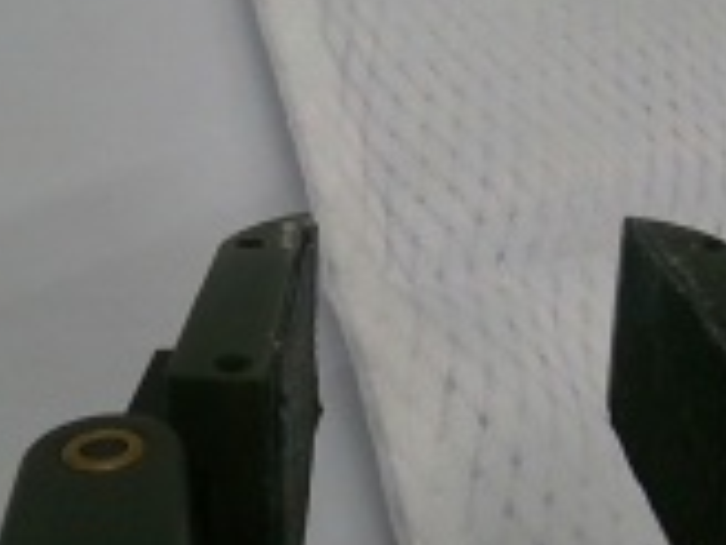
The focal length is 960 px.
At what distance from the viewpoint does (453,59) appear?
0.599ft

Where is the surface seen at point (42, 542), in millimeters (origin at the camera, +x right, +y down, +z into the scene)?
(-21, 18, 63)

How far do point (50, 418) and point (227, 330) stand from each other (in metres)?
0.061

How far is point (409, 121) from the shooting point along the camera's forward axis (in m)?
0.173

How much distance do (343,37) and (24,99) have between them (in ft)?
0.189

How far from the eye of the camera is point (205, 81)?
0.538 ft

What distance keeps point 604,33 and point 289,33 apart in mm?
67

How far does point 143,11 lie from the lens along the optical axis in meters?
0.166

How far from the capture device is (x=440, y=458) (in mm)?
149

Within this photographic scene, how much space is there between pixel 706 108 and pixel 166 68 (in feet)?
0.360

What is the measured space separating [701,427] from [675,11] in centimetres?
14.6

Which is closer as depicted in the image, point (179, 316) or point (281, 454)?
point (281, 454)

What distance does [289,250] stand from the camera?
10.1 centimetres

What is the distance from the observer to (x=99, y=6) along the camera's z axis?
16.4 cm

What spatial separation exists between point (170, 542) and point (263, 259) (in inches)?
1.56

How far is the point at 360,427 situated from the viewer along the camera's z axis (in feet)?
0.482

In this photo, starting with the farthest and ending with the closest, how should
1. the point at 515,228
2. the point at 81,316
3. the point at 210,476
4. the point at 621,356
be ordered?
the point at 515,228
the point at 81,316
the point at 621,356
the point at 210,476

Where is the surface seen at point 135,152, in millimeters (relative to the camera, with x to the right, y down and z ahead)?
(-36, -19, 155)

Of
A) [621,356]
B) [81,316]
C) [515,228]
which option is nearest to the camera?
[621,356]

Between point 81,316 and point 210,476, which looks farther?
point 81,316

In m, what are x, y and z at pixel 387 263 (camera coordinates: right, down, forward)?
(0.004, -0.001, 0.160)

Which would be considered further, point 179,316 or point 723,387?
point 179,316

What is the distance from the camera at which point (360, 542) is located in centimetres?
14.0
